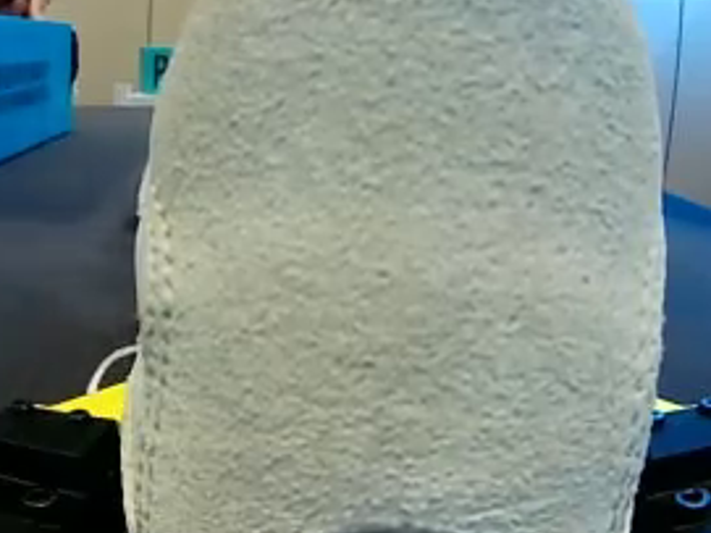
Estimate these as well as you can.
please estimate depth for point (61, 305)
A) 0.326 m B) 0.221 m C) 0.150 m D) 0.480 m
B

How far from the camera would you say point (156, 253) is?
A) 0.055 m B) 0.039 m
A

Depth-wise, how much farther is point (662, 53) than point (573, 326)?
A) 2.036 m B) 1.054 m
A

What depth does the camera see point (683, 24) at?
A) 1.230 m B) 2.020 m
B

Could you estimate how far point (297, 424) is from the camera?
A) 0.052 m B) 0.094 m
A

